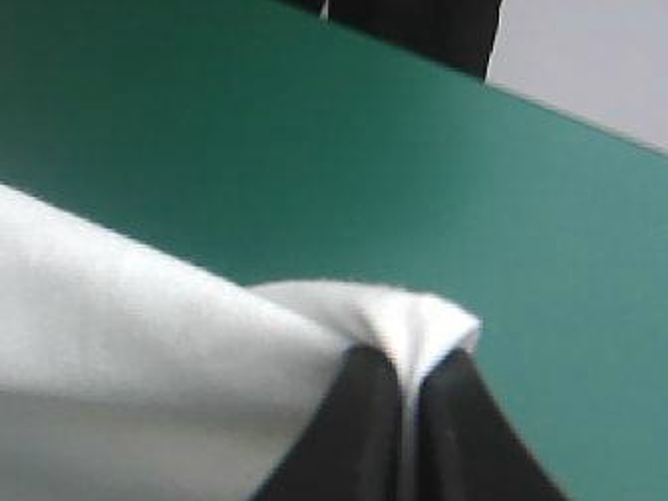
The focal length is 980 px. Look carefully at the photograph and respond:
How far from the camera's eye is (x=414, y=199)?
0.597m

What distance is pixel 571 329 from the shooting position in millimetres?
563

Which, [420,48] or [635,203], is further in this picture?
[420,48]

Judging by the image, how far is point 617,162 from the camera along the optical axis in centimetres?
63.8

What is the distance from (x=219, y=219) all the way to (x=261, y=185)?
0.114ft

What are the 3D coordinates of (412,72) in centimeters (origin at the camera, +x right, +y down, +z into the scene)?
(5.3, -12.0, 65.6)

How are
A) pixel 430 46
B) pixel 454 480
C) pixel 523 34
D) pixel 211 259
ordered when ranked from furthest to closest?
pixel 523 34 → pixel 430 46 → pixel 211 259 → pixel 454 480

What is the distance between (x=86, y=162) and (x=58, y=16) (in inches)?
4.71

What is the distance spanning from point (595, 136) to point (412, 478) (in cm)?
57.7

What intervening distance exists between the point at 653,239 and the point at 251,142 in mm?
258

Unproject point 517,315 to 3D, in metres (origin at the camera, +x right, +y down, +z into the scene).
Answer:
(0.105, 0.037, 0.563)

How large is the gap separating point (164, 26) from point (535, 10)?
1.353 meters

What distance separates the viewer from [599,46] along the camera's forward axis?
182.9 cm

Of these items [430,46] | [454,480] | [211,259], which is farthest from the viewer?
[430,46]

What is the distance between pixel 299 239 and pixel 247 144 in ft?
0.245

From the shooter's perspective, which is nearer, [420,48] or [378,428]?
[378,428]

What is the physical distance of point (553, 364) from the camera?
0.549 metres

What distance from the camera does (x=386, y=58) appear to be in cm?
65.9

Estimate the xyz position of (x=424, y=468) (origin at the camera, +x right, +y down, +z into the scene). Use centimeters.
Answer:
(0.9, 2.1, 9.8)

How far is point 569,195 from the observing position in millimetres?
616

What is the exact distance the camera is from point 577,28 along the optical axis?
1.848 meters

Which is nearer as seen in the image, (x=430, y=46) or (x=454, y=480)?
(x=454, y=480)

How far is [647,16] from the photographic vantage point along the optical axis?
74.64 inches
